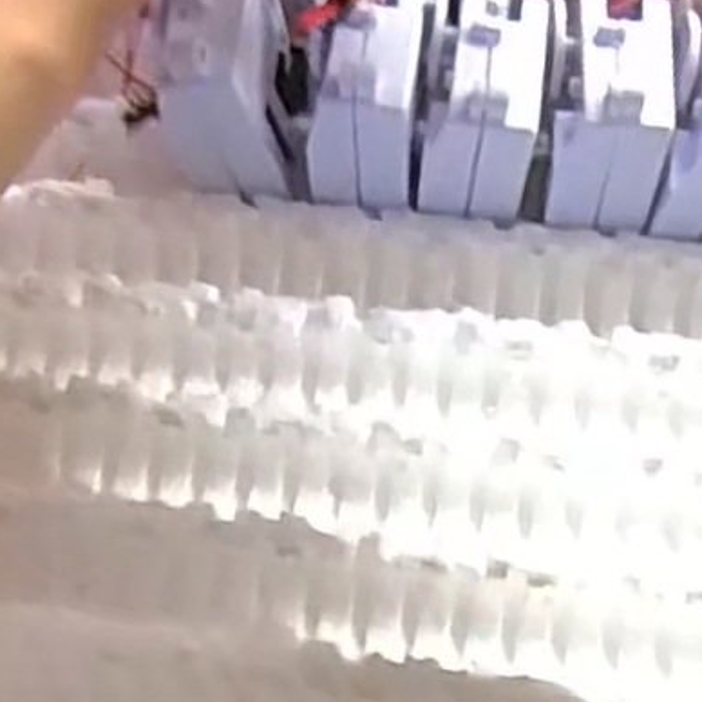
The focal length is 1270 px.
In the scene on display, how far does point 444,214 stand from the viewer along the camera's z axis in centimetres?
29.5

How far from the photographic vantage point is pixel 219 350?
11.72 inches

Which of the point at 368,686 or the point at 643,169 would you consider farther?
the point at 643,169

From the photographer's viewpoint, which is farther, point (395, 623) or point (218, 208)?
point (218, 208)

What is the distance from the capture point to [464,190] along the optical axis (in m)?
0.29

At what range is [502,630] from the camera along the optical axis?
0.869 ft

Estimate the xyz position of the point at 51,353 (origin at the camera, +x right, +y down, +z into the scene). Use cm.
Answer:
(-7.2, 0.1, 30.5)

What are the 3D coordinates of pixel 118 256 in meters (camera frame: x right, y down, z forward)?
(-0.057, -0.023, 0.312)

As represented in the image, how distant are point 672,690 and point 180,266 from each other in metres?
0.15

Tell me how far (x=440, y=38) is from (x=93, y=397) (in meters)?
0.11

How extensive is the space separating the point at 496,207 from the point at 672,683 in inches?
4.31

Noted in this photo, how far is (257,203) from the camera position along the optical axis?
30.1 centimetres

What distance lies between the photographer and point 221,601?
0.899 feet

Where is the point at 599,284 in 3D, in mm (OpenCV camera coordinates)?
(58, -15, 297)

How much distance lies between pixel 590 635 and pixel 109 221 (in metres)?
0.15

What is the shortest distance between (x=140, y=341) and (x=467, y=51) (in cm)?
10.0

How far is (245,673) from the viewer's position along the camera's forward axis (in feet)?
0.83

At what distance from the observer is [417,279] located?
301mm

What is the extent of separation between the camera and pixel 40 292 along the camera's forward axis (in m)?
0.29

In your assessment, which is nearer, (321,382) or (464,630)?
(464,630)
